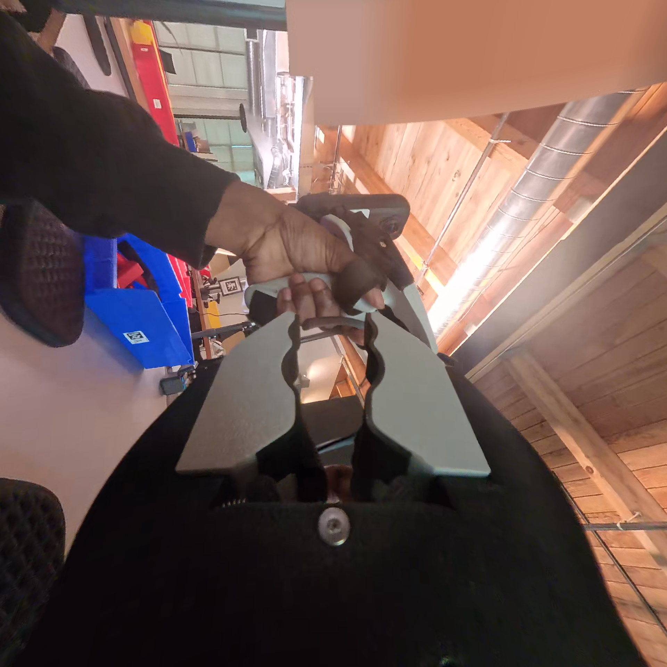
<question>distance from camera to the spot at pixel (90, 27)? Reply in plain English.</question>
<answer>Its depth is about 91.2 cm.</answer>
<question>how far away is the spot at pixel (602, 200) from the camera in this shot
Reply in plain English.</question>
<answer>Roughly 109.5 cm from the viewpoint.</answer>
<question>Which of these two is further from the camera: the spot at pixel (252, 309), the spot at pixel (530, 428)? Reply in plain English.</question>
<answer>That's the spot at pixel (530, 428).</answer>
